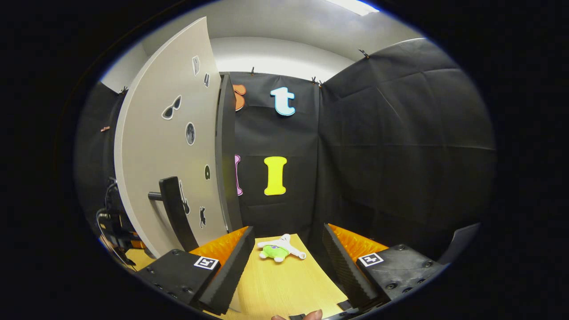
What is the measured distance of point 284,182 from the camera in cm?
106.8

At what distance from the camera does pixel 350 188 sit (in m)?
0.837

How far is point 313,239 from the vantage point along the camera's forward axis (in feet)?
3.782

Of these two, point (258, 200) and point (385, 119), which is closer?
point (385, 119)

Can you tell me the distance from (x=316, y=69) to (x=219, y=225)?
5.521 feet

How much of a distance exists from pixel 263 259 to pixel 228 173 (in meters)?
0.526

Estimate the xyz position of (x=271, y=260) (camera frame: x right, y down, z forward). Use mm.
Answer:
(-68, 554, 562)

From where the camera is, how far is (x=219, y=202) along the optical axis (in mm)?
386

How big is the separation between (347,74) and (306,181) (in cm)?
102.1

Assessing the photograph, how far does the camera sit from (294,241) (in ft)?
2.521

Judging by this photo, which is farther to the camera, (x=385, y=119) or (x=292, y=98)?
(x=292, y=98)

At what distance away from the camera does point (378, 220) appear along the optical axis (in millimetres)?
593

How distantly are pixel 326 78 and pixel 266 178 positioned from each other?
1.280 metres

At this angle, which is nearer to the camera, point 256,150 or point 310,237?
point 256,150

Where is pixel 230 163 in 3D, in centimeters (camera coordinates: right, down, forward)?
(-22.3, 0.1, 55.6)

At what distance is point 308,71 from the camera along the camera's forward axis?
45.49 inches

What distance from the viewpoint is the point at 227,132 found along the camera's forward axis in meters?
0.497

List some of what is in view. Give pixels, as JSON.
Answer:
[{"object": "black bar handle", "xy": [173, 209]}]
